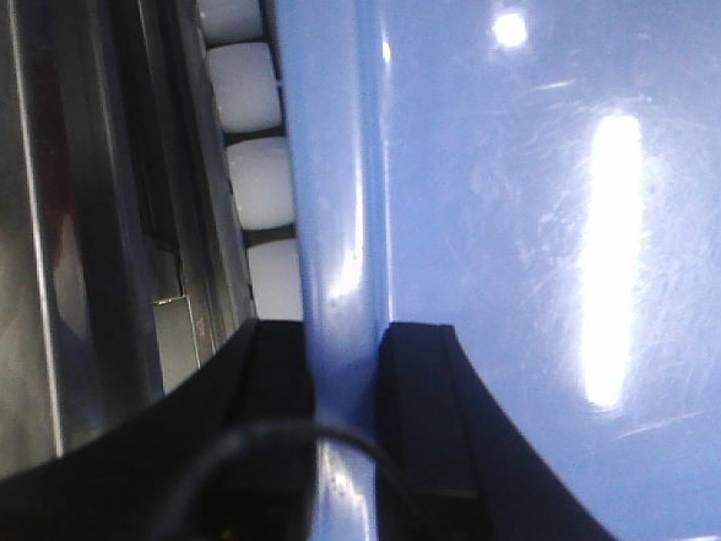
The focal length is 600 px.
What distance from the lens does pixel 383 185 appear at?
0.179 metres

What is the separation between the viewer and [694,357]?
0.628 feet

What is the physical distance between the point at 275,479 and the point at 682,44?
16.4cm

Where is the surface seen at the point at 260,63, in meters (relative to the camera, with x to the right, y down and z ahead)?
(-0.037, -0.078, 0.222)

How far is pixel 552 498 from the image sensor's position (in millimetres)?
70

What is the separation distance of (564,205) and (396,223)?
4.9 cm

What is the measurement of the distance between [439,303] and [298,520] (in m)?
0.118

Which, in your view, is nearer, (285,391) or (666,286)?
(285,391)

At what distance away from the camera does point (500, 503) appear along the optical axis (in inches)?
2.70

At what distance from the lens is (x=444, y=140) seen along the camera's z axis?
175mm

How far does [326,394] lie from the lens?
98 millimetres

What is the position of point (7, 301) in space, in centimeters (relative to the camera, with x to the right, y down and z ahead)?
(-10.8, 0.9, 18.3)

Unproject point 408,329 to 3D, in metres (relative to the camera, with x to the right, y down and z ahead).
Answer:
(0.008, 0.010, 0.108)

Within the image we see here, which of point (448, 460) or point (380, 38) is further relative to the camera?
point (380, 38)

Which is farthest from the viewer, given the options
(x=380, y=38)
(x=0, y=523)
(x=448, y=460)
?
(x=380, y=38)

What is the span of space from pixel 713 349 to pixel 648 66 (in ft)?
0.285

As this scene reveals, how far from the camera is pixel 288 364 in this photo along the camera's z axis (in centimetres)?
9.7

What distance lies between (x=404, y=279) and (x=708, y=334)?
3.64 inches

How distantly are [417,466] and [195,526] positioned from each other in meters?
0.026

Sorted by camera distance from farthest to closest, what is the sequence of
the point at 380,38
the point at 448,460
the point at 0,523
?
the point at 380,38 → the point at 448,460 → the point at 0,523

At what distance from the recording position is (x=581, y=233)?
17.9 cm

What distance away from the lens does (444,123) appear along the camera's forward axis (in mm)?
173
